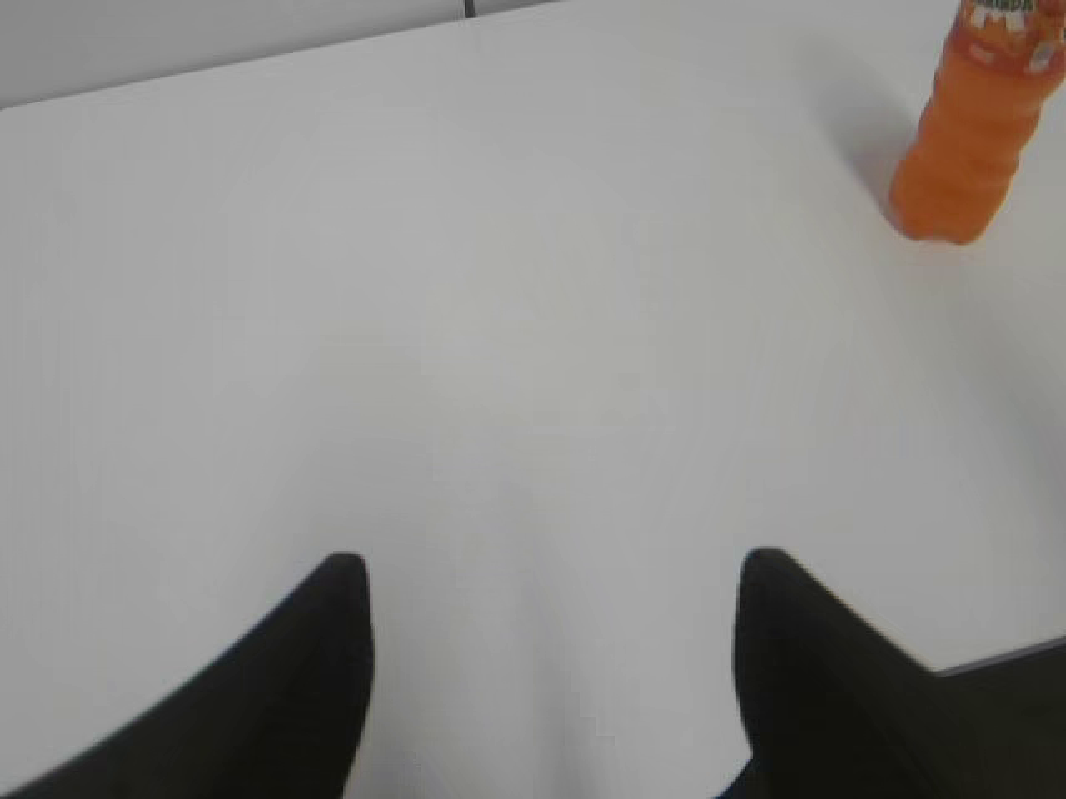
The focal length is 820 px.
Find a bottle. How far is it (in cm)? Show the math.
Pixel: (1005, 50)
Edges: (932, 97), (1031, 135)
Apparent size = sqrt((1031 - 932)^2 + (135 - 97)^2) = 106 px
True size ≈ 4.8 cm
Depth = focal length * true size / apparent size = 820 * 4.8 / 106 = 37.1 cm
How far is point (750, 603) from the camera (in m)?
0.11
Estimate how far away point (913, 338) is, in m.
0.42
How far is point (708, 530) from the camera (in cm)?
36.2
